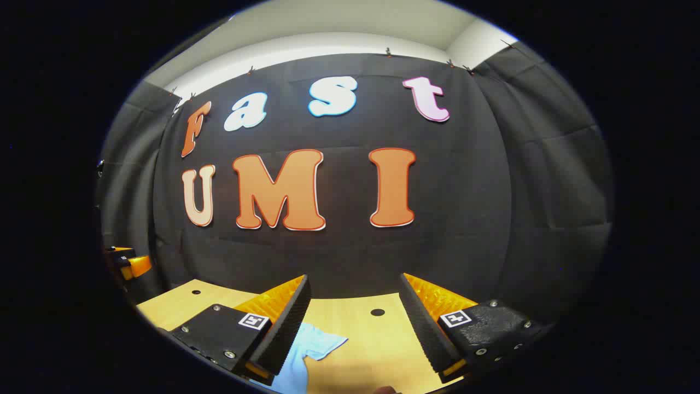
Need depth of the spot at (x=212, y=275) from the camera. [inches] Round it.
23 in
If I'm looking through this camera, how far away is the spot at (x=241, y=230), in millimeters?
567 mm
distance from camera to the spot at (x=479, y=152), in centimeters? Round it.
55 cm
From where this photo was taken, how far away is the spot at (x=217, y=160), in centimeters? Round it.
52 cm
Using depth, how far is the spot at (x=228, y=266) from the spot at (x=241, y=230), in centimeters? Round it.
24 cm
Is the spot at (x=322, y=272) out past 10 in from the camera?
yes
